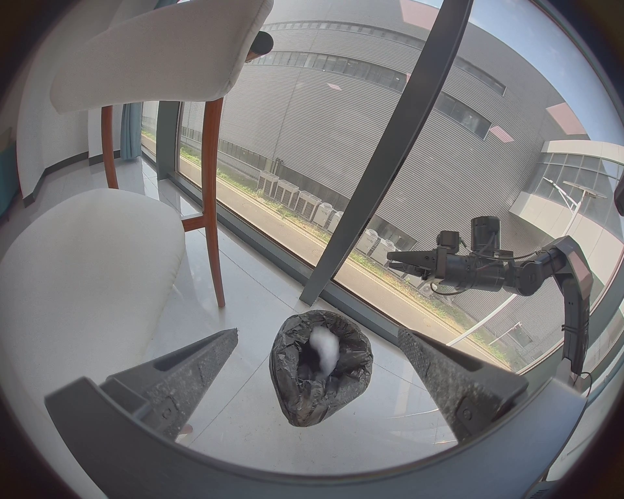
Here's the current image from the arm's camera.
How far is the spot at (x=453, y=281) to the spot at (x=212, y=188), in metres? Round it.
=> 0.45 m.
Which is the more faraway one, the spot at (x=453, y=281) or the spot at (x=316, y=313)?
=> The spot at (x=316, y=313).
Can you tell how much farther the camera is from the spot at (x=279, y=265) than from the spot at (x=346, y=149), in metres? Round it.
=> 0.28 m.
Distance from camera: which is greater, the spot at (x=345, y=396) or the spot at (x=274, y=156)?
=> The spot at (x=274, y=156).
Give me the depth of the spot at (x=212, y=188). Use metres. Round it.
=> 0.27 m.
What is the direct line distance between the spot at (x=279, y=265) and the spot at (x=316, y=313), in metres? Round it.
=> 0.43 m.
